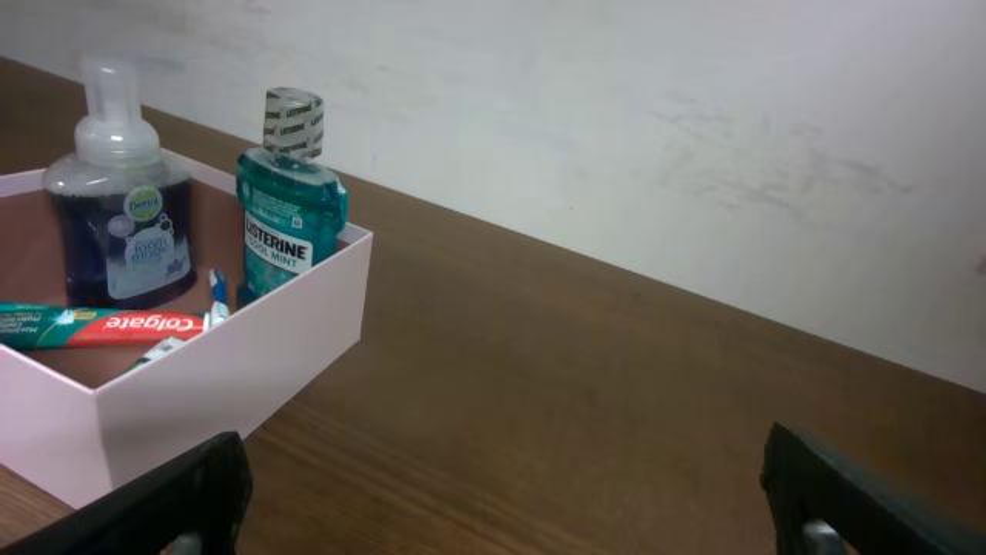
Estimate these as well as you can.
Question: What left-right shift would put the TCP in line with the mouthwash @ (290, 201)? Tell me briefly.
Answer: Best guess: 11.8 cm left.

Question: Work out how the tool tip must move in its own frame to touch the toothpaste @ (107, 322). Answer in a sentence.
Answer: The fingertips will meet the toothpaste @ (107, 322) after a gripper-frame move of 24.3 cm left, 8.6 cm down and 19.9 cm forward.

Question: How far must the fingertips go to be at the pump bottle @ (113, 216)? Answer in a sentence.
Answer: I estimate 33.0 cm.

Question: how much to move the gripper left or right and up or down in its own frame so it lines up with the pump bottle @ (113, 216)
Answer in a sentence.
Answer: In the gripper's own frame, pointing the fingers straight at the pump bottle @ (113, 216) calls for a shift of 23.9 cm left and 2.5 cm down.

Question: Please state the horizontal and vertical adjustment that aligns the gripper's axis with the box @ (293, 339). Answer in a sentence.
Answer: The alignment correction needed for the box @ (293, 339) in the gripper's own frame is 11.7 cm left and 8.7 cm down.

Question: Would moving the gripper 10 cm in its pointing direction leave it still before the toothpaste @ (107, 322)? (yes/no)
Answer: yes

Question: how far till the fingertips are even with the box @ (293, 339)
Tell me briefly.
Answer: Something like 18.1 cm.

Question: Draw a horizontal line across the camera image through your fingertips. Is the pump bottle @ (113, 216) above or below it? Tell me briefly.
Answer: In the camera image, the pump bottle @ (113, 216) is above the fingertips.

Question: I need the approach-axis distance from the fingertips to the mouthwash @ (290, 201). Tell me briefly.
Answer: Roughly 21.2 cm.

